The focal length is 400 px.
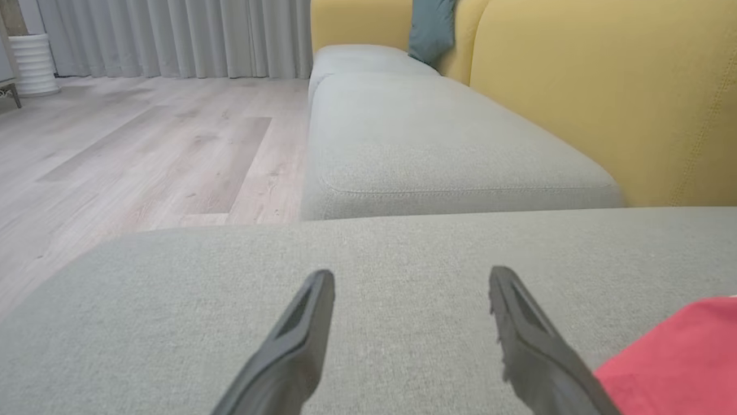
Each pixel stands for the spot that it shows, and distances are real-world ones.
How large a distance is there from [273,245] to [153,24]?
12.213ft

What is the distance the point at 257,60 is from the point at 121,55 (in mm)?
1068

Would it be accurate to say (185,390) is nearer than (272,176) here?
Yes

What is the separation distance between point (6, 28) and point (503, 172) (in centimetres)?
307.9

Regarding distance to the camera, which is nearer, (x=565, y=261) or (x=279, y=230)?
(x=565, y=261)

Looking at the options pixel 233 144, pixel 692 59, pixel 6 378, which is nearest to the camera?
pixel 6 378

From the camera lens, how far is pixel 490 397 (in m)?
0.221

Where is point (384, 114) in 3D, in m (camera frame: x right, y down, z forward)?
(0.038, -0.210, 0.925)

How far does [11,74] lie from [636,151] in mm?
3217

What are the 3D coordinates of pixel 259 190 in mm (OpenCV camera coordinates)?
(-381, -59, 1466)

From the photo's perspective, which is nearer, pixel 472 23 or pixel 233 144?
pixel 472 23

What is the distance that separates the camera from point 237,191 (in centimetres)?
144.7

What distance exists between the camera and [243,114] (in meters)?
2.483

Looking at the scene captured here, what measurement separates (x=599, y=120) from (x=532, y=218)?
19.57 inches

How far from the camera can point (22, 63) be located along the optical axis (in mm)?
2692

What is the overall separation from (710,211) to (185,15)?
3828 millimetres

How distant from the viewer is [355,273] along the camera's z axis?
13.42 inches

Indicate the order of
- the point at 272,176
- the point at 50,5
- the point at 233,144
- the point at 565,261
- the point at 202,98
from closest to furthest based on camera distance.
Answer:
the point at 565,261 → the point at 272,176 → the point at 233,144 → the point at 202,98 → the point at 50,5

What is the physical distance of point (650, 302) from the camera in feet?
0.947

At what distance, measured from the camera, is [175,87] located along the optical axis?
3.192 m

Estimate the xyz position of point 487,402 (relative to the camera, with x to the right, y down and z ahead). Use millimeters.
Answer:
(70, 115, 219)

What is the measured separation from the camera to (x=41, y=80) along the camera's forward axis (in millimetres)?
2802

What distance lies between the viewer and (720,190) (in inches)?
23.82
